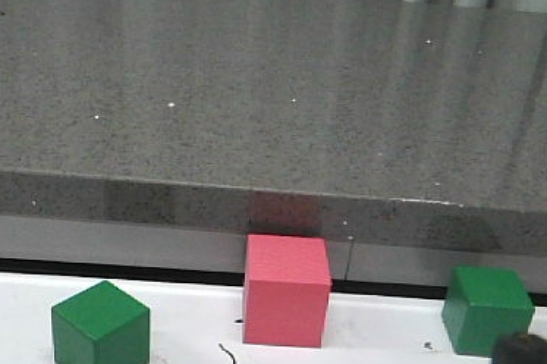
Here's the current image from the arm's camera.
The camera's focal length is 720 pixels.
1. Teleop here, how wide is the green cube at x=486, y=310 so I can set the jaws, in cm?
Around 6.5 cm across.
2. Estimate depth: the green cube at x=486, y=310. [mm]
That's 521 mm.
